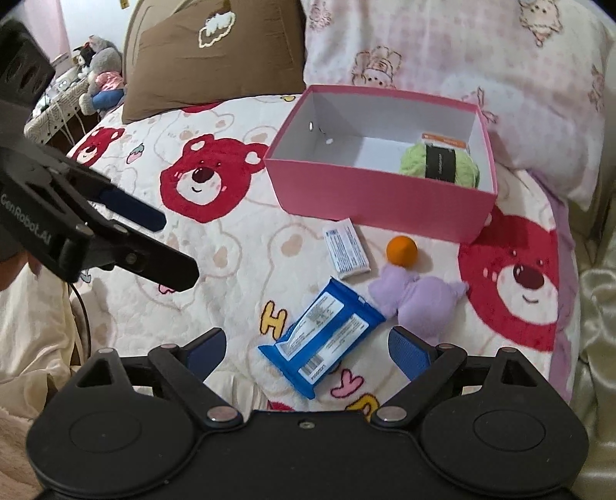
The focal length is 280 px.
the box @ column 377, row 200 depth estimate: 32.9 centimetres
the box @ column 377, row 200 distance from the spot at column 325, row 323: 15.6 centimetres
the spot at column 158, row 50 range from camera: 59.3 centimetres
